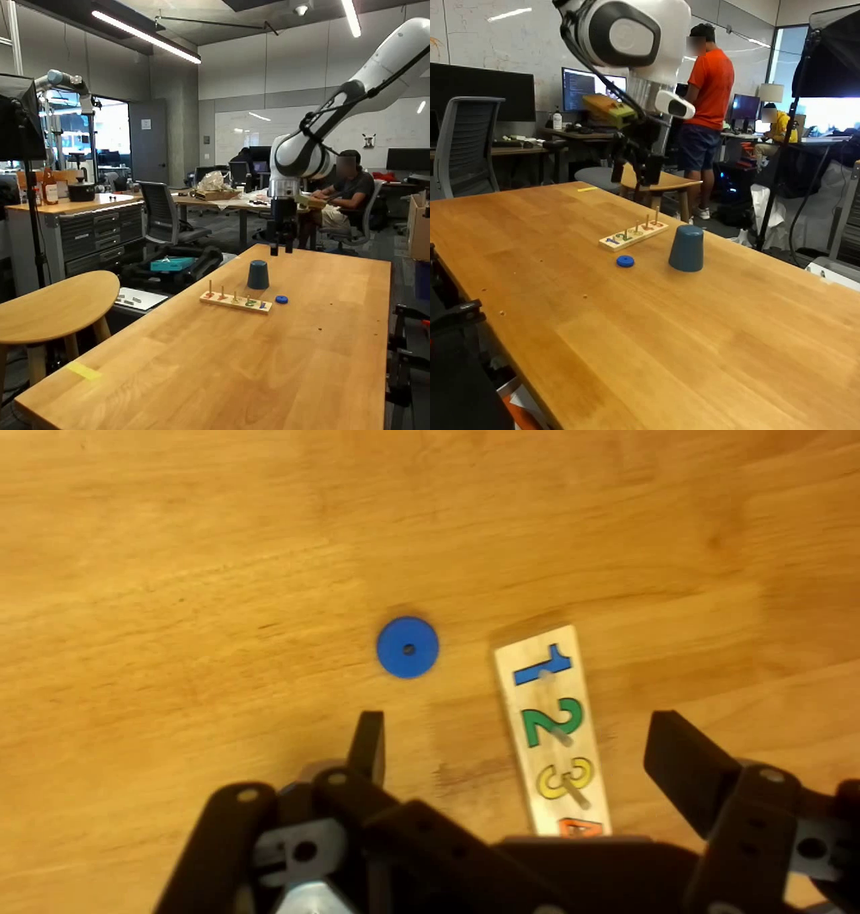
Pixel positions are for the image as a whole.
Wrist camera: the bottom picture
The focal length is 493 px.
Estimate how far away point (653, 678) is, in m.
0.336
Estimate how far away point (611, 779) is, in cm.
35.1
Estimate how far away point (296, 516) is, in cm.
27.2
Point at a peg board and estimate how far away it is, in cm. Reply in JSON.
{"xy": [554, 753], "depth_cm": 33.0}
